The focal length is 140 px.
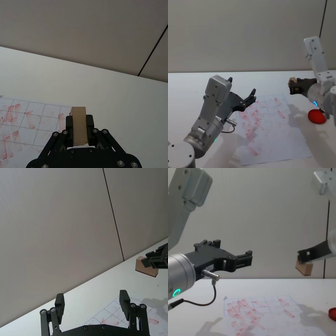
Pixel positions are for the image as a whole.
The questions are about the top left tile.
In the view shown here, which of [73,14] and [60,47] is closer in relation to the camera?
[73,14]

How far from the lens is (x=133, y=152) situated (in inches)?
11.78

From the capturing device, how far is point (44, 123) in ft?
1.029

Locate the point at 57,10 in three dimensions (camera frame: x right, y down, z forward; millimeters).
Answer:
(-67, -188, 348)

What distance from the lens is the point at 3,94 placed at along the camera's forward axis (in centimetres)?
34.5

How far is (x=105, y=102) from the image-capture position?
0.369 m

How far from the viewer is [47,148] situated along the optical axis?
12.9 cm

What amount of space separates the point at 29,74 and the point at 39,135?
7.28 inches

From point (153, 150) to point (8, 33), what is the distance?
0.513 metres

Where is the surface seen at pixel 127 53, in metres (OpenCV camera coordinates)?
(0.127, -0.088, 0.407)

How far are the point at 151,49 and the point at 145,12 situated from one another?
0.104 meters

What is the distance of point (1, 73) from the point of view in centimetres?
38.5

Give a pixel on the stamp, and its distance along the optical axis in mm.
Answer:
(79,125), 162 mm

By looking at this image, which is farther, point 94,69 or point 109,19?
point 94,69

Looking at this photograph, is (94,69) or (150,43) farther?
(94,69)

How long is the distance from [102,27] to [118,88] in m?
0.174

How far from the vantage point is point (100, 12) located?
33.6 cm

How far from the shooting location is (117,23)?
348 millimetres
